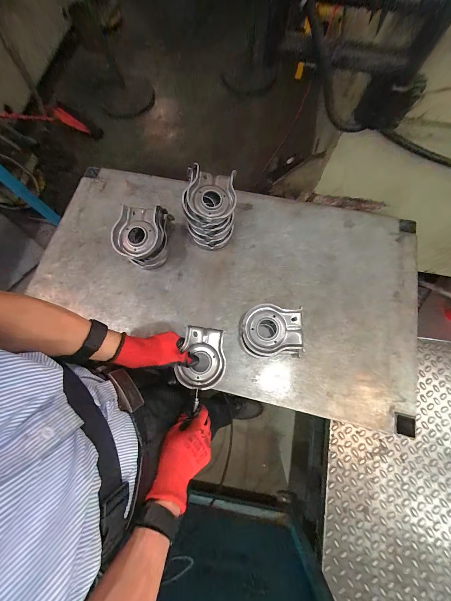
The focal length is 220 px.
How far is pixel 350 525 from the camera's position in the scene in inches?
29.57

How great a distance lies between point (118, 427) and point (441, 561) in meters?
1.161

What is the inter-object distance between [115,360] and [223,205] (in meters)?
0.376

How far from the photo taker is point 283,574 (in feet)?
2.103

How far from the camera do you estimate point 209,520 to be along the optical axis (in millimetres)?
832

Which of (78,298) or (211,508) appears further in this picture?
(211,508)

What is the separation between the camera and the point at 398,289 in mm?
501

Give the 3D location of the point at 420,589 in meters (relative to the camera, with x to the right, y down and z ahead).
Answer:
(0.609, 0.904, 0.696)

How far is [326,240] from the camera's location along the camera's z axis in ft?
1.832

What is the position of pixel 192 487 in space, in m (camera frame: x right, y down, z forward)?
(-0.150, 0.845, 1.006)

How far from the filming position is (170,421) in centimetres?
40.8

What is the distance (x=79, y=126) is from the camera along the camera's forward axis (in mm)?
1644

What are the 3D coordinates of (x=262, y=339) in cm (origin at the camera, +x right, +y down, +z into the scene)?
(7.7, 8.2, 47.0)

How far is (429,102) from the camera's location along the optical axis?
0.353 meters

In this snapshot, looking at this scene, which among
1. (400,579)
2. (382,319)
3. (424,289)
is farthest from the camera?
(424,289)

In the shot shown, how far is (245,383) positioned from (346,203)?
56.0cm

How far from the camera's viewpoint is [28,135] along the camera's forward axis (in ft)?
4.760

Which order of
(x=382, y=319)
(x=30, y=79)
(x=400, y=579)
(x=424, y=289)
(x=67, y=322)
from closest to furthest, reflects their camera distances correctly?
1. (x=67, y=322)
2. (x=382, y=319)
3. (x=400, y=579)
4. (x=424, y=289)
5. (x=30, y=79)

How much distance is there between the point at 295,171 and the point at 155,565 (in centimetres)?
145.0

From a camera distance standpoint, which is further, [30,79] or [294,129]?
[30,79]

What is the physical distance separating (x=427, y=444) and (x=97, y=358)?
3.693ft

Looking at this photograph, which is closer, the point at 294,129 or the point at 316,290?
the point at 316,290

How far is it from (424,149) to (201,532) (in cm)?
123.8
